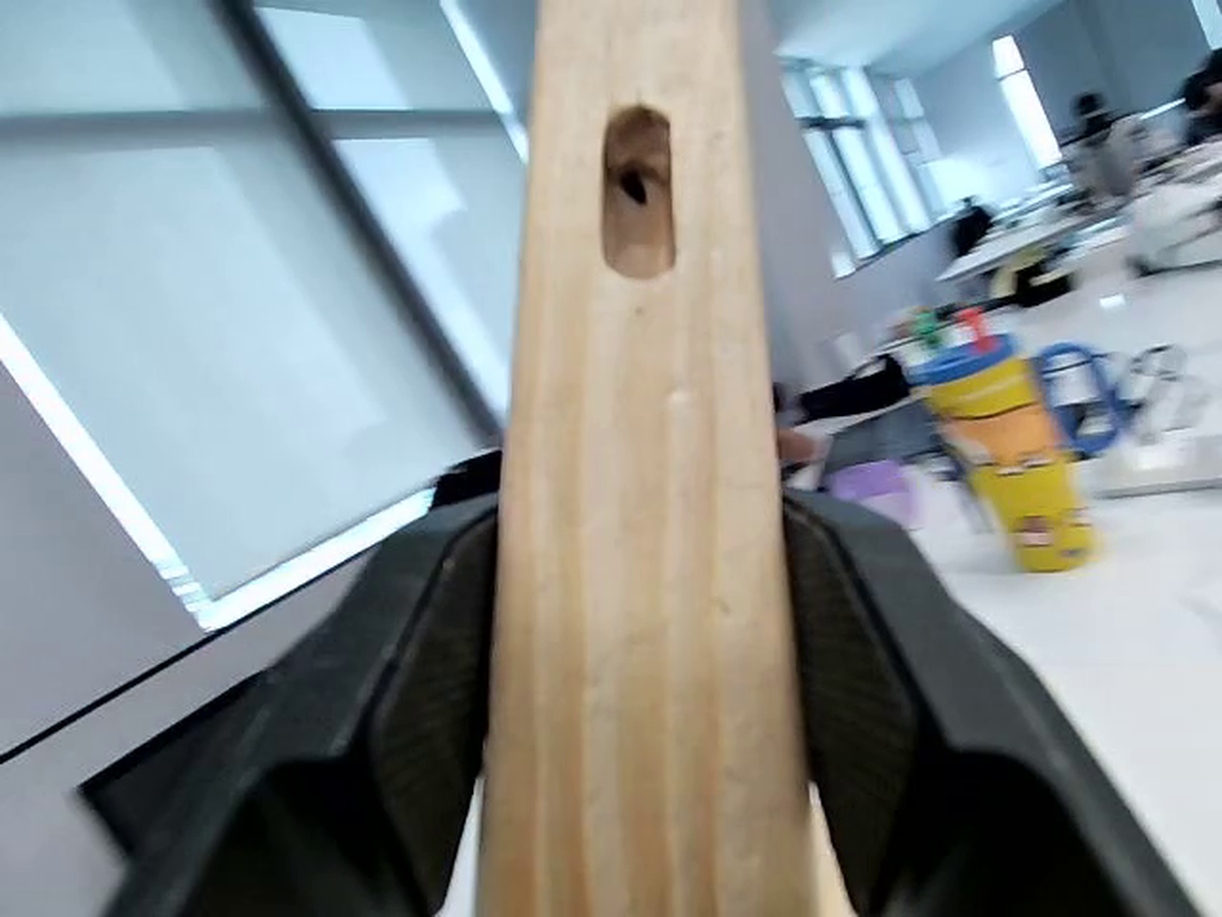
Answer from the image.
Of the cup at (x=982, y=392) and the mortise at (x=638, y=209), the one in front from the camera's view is the mortise.
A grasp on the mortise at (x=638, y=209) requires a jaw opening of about 11 mm.
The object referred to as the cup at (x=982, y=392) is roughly 217 mm long.
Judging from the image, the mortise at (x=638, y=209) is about 28 mm long.
